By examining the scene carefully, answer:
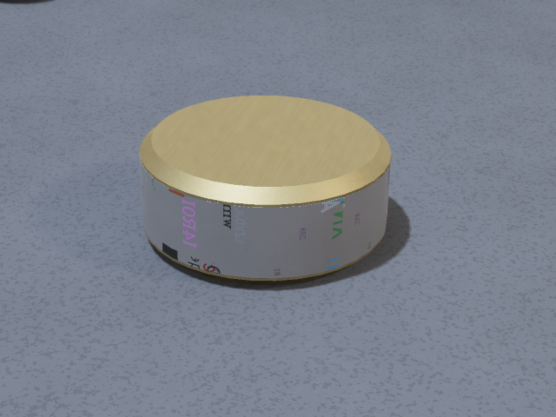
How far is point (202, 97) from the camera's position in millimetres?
475

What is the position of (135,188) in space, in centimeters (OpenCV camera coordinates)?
(-5.4, -0.8, 39.1)

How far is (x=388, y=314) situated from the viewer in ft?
1.038

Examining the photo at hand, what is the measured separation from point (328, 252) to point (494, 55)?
0.816 ft

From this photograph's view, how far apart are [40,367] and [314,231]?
3.62 inches

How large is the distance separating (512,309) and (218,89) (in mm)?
213

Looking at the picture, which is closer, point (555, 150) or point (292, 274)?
point (292, 274)

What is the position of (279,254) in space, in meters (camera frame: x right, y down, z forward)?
(0.000, 0.014, 0.321)

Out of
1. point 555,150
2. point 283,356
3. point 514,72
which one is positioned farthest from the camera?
point 514,72

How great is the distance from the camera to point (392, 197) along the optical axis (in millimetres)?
387

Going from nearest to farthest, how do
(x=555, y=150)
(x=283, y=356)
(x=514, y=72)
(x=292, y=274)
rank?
(x=283, y=356)
(x=292, y=274)
(x=555, y=150)
(x=514, y=72)

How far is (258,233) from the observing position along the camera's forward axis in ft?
1.040

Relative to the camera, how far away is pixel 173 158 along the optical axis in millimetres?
331

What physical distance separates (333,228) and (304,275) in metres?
0.018

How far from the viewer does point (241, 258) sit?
12.66 inches

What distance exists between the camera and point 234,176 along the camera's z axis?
1.050 ft

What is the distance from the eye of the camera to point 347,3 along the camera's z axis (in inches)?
24.19

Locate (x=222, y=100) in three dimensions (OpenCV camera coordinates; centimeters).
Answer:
(-2.0, -4.0, 37.7)

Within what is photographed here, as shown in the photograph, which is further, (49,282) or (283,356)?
(49,282)

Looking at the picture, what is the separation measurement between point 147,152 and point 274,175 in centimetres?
4.6

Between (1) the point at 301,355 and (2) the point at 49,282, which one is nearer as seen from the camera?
(1) the point at 301,355

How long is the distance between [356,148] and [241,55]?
0.662 ft

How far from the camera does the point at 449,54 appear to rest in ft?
1.756
